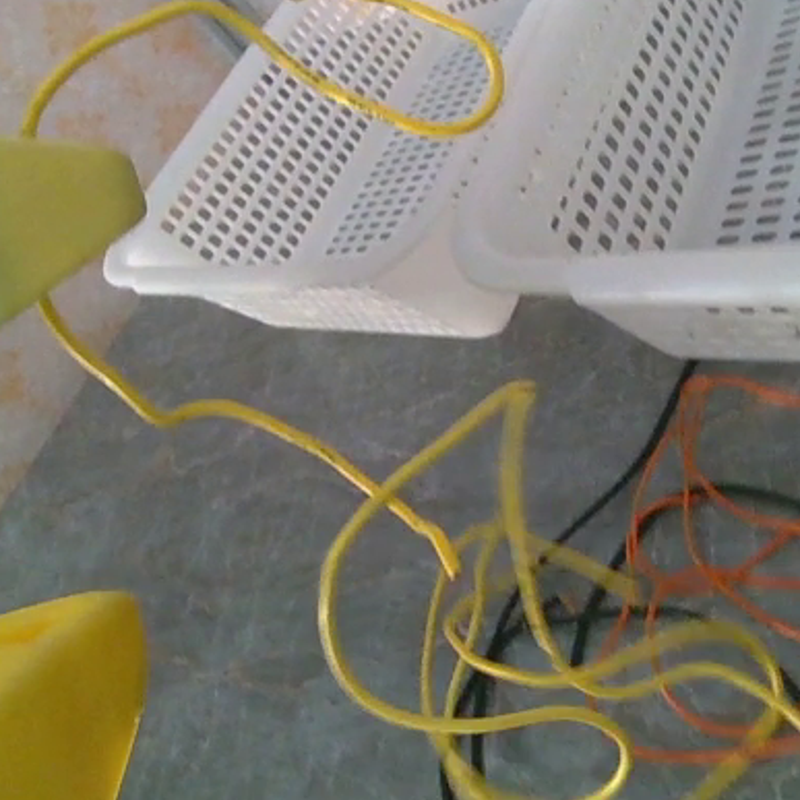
Relative to the end effector, the white slotted plastic basket at <668, 178> falls on the right.
Ignoring sideways offset, the white slotted plastic basket at <668, 178> is ahead of the fingertips along the tool axis by 278 millimetres.
